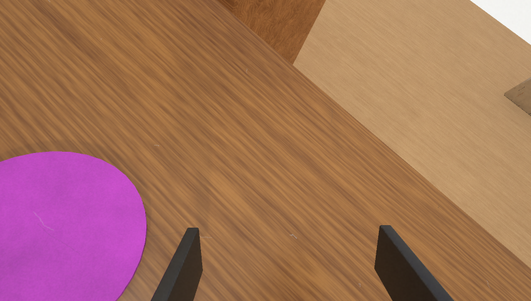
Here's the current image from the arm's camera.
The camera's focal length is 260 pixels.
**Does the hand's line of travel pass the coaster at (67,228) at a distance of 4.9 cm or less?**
No

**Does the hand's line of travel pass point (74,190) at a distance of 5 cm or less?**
No

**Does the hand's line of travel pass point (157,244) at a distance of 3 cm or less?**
No

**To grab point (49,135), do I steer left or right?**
left

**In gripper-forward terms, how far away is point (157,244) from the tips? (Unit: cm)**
0.9

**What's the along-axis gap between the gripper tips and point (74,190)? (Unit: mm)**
13

